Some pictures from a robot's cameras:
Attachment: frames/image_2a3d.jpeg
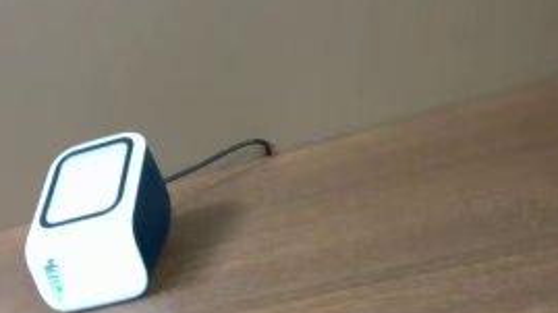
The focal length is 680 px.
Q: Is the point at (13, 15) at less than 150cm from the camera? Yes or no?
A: yes
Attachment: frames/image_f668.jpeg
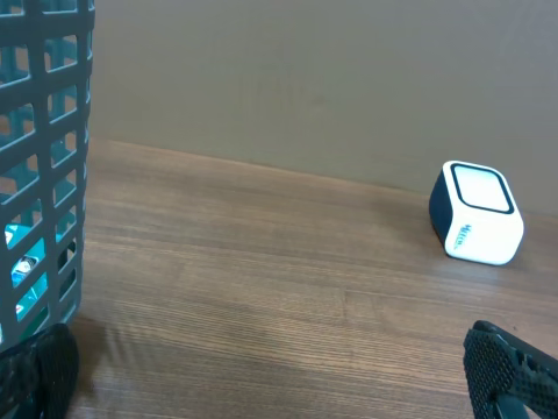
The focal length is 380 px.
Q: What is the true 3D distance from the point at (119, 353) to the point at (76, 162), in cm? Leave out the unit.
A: 15.6
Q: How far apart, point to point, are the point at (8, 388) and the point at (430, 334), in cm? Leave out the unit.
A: 35.8
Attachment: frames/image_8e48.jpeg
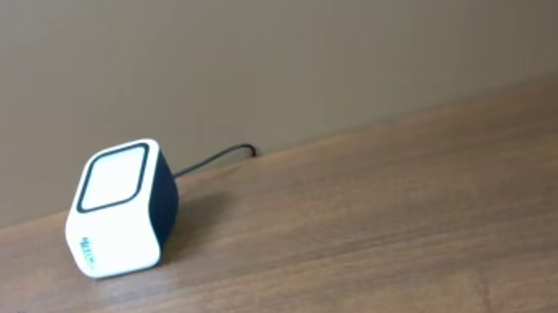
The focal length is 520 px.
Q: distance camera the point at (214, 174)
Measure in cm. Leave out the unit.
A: 65.5
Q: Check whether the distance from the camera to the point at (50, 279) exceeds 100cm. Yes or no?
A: no
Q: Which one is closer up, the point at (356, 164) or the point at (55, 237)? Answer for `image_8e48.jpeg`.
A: point at (356, 164)
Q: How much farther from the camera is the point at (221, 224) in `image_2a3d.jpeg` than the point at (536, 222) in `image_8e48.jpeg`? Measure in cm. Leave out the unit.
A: 18.5
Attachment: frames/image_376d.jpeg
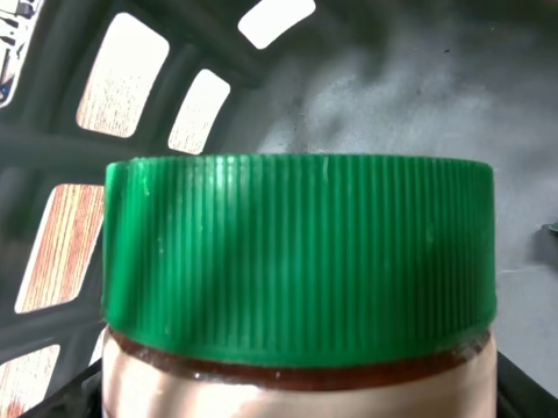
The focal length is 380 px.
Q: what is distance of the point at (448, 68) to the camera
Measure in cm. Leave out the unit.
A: 9.4
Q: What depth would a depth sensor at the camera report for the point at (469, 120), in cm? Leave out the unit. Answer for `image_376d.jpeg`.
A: 9.4
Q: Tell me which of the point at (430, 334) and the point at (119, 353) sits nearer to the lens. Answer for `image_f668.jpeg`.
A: point at (119, 353)
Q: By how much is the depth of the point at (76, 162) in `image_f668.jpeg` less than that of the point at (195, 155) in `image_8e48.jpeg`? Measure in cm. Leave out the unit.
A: 45.3
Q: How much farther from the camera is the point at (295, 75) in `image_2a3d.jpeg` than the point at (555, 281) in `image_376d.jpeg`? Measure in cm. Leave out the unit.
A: 52.9
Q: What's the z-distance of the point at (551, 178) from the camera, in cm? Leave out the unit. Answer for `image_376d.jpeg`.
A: 8.9
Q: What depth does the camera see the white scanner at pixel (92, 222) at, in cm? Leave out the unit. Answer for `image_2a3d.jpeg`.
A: 49.5
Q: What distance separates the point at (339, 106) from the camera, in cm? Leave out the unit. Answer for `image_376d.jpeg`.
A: 10.6
